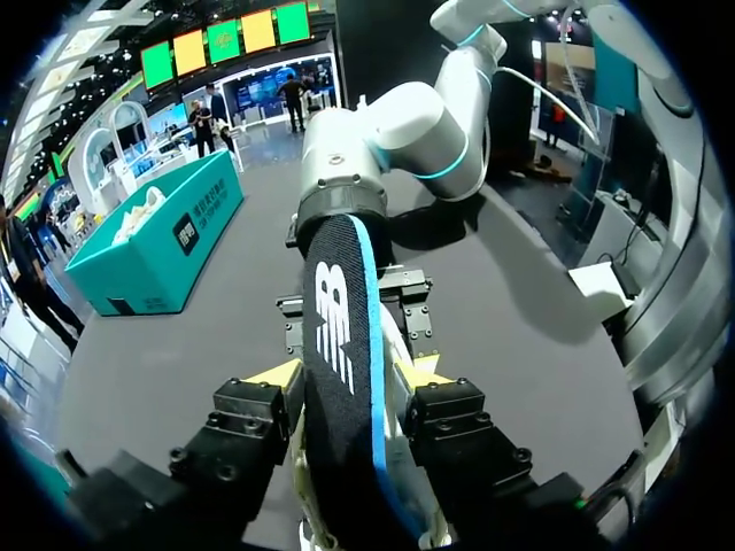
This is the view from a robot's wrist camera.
Query: Work out which of the surface at (311, 162) and the surface at (510, 150) is closer to the camera.
Result: the surface at (311, 162)
Query: Depth of the surface at (302, 192) from the viewer (centimetres)?
Result: 23.3 cm
Query: Depth estimate for the surface at (427, 226), please. Give it in centimetres.
Result: 39.4 cm
Query: Is distance camera to the surface at (541, 130) smaller than 220 cm? Write 1 for yes and 0 for no.
Result: 0
Query: Depth estimate for the surface at (156, 297), please. Give it in centimetres.
Result: 26.9 cm
Query: How far from the camera would you say the surface at (504, 99) is (centimetres)?
Result: 167.2 cm
Query: Can you estimate how far the surface at (156, 297) is from the surface at (541, 130) (centimetres)?
Result: 612.6 cm
